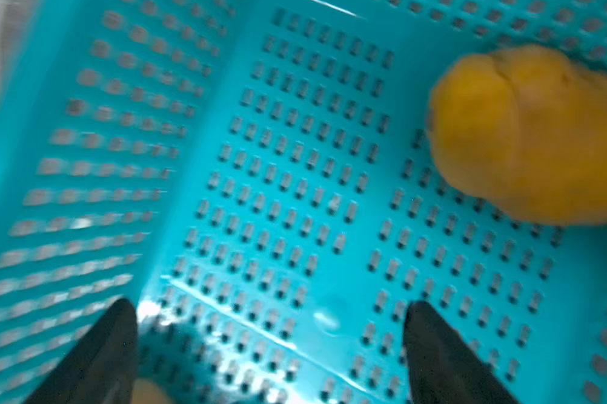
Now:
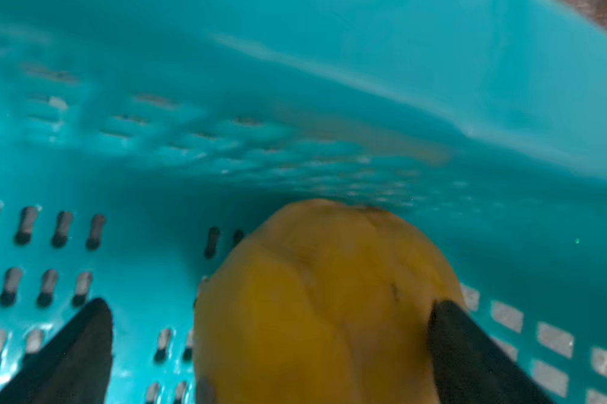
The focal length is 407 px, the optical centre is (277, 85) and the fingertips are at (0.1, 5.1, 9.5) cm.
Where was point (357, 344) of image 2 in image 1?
[522, 97]
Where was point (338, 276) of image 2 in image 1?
[519, 64]
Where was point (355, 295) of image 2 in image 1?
[529, 74]
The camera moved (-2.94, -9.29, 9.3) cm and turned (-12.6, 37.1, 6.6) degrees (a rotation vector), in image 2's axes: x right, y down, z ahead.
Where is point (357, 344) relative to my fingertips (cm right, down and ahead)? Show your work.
Match in image 1: (522, 97)
Lens distortion: small
With the camera's turn undone = (522, 97) rotated by (12.6, -37.1, -6.6) degrees = (230, -2)
Shift in y = -2 - 344 = -346 px
Pixels from centre = -2 - 85 = -87 px
Depth = (focal length × move down - pixels from centre × move ahead) / shift = (407 × (-9.29) - (-87) × 9.3) / (-346) = (-3781.03 - (-809.1)) / (-346) = -2971.93 / (-346) = 8.6 cm
Right of the camera ≈ 1.7 cm
Down from the camera ≈ 5.1 cm
From the fingertips = (right, down, depth) - fingertips = (1.7, 5.1, 8.6) - (0.1, 5.1, 9.5) = (1.6, 0.0, -0.9) cm
If I closed now, would that point be between the fingertips? yes
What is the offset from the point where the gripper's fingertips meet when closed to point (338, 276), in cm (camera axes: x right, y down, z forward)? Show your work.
Match in image 1: (519, 64)
Lens distortion: small
With the camera's turn undone = (519, 64) rotated by (12.6, -37.1, -6.6) degrees = (226, -33)
Shift in y = -33 - 276 = -309 px
Pixels from centre = -33 - 85 = -118 px
Depth = (focal length × move down - pixels from centre × move ahead) / shift = (407 × (-9.29) - (-118) × 9.3) / (-309) = (-3781.03 - (-1097.4)) / (-309) = -2683.63 / (-309) = 8.7 cm
Right of the camera ≈ 1.3 cm
Down from the camera ≈ 3.8 cm
From the fingertips = (right, down, depth) - fingertips = (1.3, 3.8, 8.7) - (0.1, 5.1, 9.5) = (1.2, -1.3, -0.8) cm
If I closed now, would that point be between the fingertips? maybe
